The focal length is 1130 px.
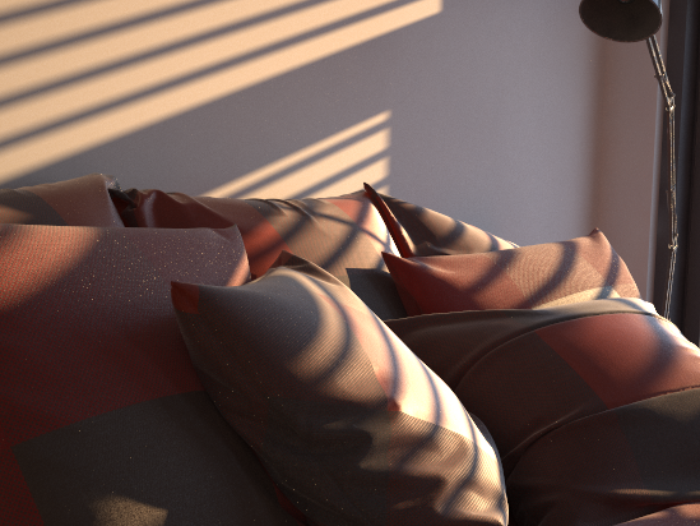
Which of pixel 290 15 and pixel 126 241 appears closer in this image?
pixel 126 241

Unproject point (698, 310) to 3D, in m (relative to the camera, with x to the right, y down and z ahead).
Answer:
(1.12, 0.15, 3.54)

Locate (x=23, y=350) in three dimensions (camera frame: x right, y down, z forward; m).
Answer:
(-0.38, 0.10, 1.35)

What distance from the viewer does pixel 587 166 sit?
3562 mm

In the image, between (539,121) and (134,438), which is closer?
(134,438)

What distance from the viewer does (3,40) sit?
204 centimetres

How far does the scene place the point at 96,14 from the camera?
217cm

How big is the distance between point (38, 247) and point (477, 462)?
655 mm

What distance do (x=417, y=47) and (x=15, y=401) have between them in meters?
1.79

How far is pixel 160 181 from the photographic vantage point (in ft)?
7.55

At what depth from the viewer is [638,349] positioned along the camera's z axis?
1.91m

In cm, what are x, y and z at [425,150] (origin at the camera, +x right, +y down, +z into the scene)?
(20, -29, 293)

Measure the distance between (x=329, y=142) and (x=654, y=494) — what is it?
126 centimetres

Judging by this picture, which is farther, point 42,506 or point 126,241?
point 126,241

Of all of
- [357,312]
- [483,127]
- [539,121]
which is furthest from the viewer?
[539,121]

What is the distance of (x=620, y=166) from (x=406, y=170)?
1008mm

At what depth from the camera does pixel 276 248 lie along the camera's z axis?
2.07 meters

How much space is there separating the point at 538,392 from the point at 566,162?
1753mm

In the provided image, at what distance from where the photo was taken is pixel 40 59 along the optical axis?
2.09 metres

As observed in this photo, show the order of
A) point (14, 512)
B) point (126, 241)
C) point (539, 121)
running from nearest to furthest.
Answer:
1. point (14, 512)
2. point (126, 241)
3. point (539, 121)

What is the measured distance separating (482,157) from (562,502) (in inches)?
62.7

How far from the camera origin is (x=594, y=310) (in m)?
2.03

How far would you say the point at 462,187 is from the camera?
121 inches
